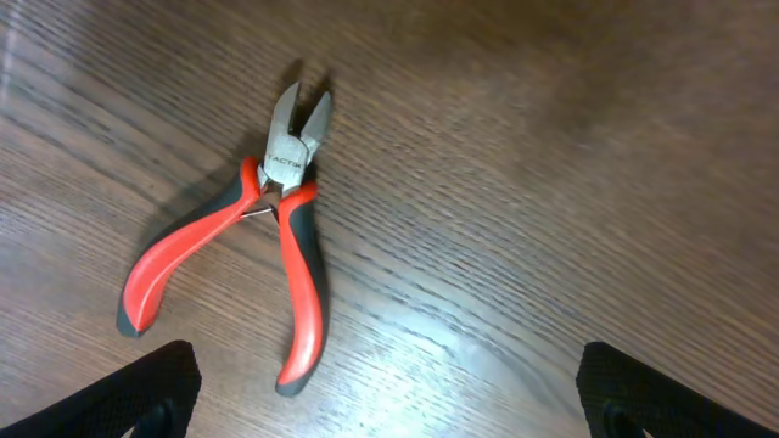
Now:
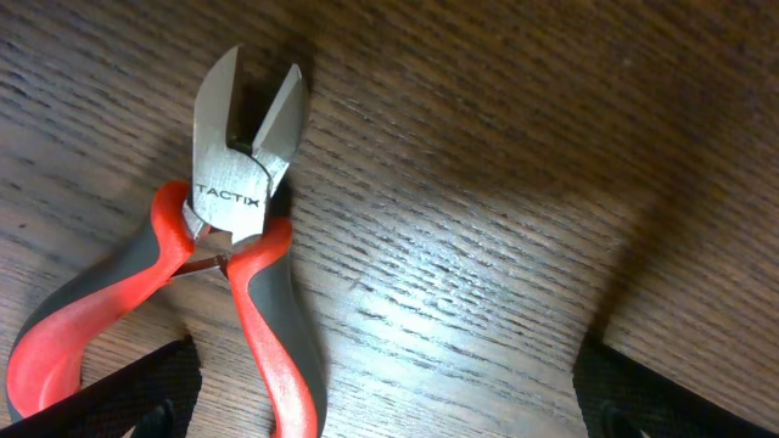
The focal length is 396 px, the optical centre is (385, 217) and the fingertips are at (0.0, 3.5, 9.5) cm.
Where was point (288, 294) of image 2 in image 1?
[311, 231]
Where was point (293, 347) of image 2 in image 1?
[312, 269]
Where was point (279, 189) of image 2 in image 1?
[311, 161]
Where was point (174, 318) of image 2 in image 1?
[232, 255]
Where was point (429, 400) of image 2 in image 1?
[402, 332]
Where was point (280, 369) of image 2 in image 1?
[302, 282]
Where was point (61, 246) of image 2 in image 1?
[172, 201]
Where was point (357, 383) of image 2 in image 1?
[351, 315]
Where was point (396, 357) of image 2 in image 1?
[377, 292]
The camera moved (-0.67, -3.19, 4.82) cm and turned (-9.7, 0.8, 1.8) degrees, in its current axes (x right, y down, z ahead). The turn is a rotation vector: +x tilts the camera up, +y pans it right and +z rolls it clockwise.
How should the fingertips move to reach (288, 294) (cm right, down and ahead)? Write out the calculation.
Same point in image 1: (311, 231)
Lens distortion: small
Without the rotation = (311, 231) rotated by (9.7, -0.8, -1.8) degrees = (304, 166)
Shift in y = 166 − 294 = -128 px
Pixels from centre = 166 − 217 = -51 px
Depth = (focal length × move down − pixels from centre × move ahead) / shift = (396 × (-3.19) − (-51) × 4.82) / (-128) = (-1263.24 − (-245.82)) / (-128) = -1017.42 / (-128) = 7.9 cm
Right of the camera = (x − centre x) × depth / focal length = (288 − 385) × 7.9 / 396 = -1.9 cm
Down from the camera = (y − centre y) × depth / focal length = (294 − 217) × 7.9 / 396 = 1.5 cm
Offset = (right, down, depth) − fingertips = (-1.9, 1.5, 7.9) − (0.0, 3.5, 9.5) = (-1.9, -2.0, -1.6) cm
Between the fingers? no
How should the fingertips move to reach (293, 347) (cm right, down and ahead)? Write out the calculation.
Same point in image 1: (312, 269)
Lens distortion: small
Without the rotation = (312, 269) rotated by (9.7, -0.8, -1.8) degrees = (307, 204)
Shift in y = 204 − 347 = -143 px
Pixels from centre = 204 − 217 = -13 px
Depth = (focal length × move down − pixels from centre × move ahead) / shift = (396 × (-3.19) − (-13) × 4.82) / (-143) = (-1263.24 − (-62.66)) / (-143) = -1200.58 / (-143) = 8.4 cm
Right of the camera = (x − centre x) × depth / focal length = (293 − 385) × 8.4 / 396 = -2.0 cm
Down from the camera = (y − centre y) × depth / focal length = (347 − 217) × 8.4 / 396 = 2.8 cm
Offset = (right, down, depth) − fingertips = (-2.0, 2.8, 8.4) − (0.0, 3.5, 9.5) = (-2.0, -0.7, -1.1) cm
Between the fingers? maybe
